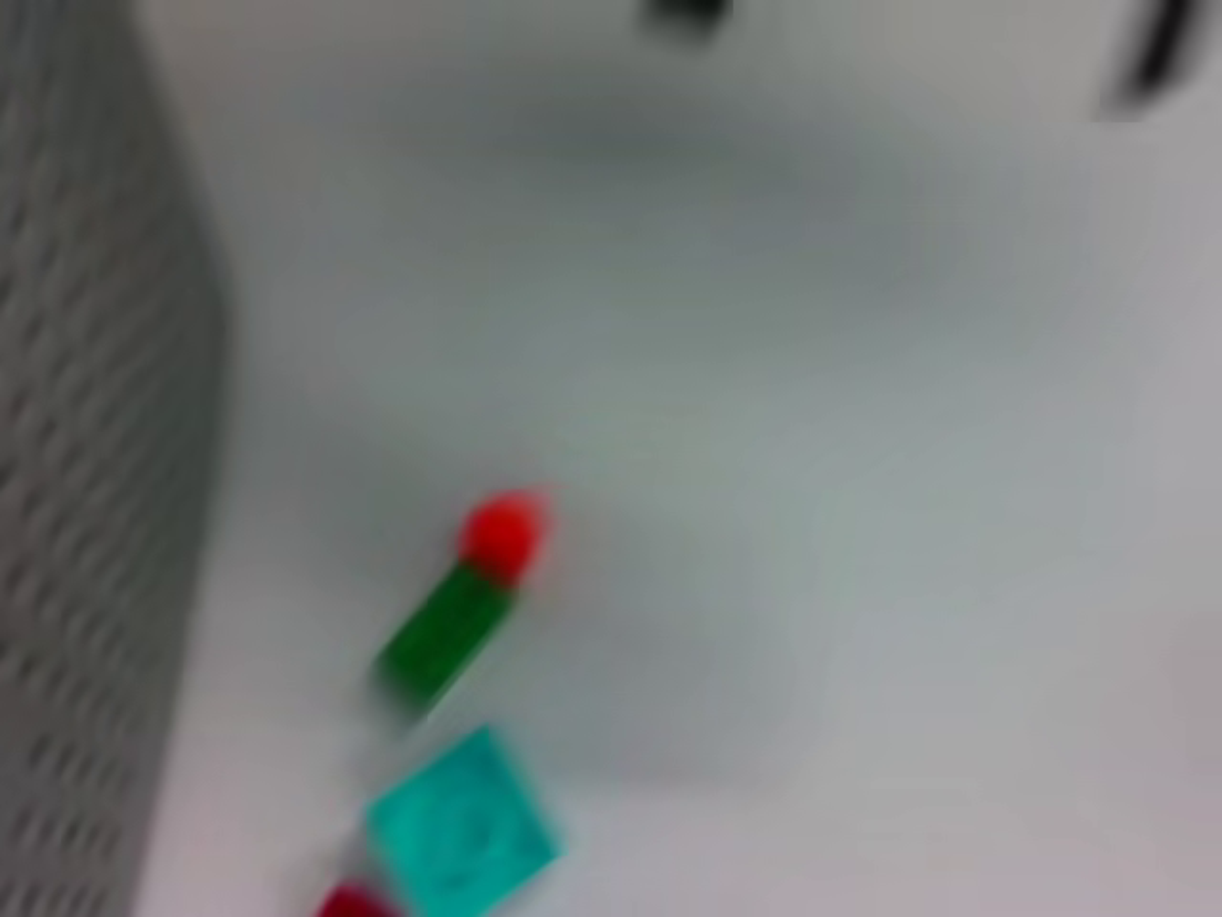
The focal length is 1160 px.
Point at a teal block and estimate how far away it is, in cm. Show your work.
Position in the image: (461, 835)
Endpoints: (392, 884), (526, 790)
Size in pixels = √((526 - 392)² + (884 - 790)²) = 164 px
Physical size ≈ 3.2 cm
Distance from the camera = focal length · physical size / size in pixels = 1160 · 3.2 / 164 = 22.6 cm
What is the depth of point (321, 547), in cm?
26.3
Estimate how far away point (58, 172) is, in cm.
16.2
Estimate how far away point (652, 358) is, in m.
0.282
